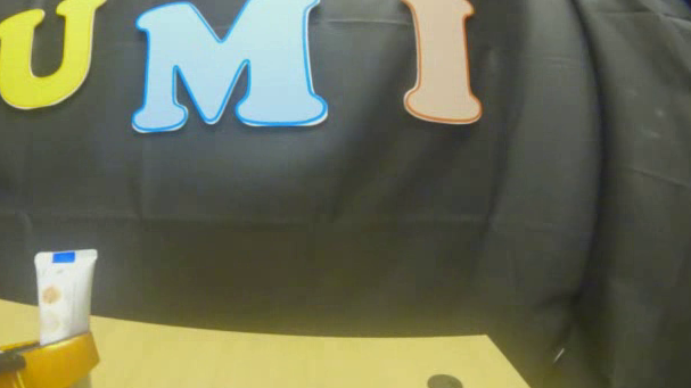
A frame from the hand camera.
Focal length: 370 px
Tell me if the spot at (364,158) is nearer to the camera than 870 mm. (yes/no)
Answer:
Yes.
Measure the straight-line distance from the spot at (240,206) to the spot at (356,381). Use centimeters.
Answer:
38.3 cm.
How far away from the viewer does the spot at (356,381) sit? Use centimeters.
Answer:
44.3 cm.
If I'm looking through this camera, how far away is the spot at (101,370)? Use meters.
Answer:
0.357 m.
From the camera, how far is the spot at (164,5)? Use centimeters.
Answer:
58.7 cm.
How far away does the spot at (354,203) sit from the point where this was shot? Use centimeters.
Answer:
63.7 cm.
